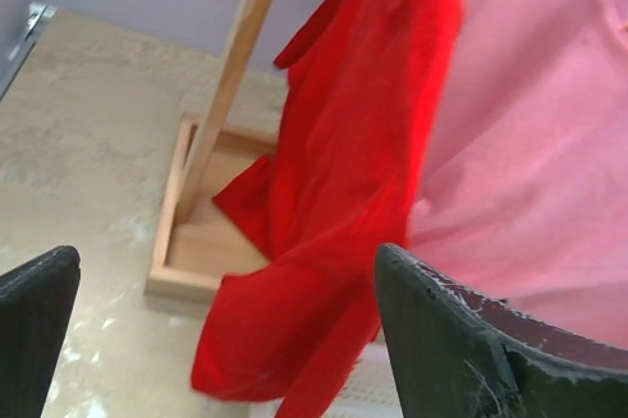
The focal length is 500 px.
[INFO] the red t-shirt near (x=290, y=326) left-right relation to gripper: Right.
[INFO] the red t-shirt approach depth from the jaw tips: 4 cm.
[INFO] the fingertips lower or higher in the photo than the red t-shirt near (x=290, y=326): Higher.
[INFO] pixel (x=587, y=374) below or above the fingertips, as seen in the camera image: Below.
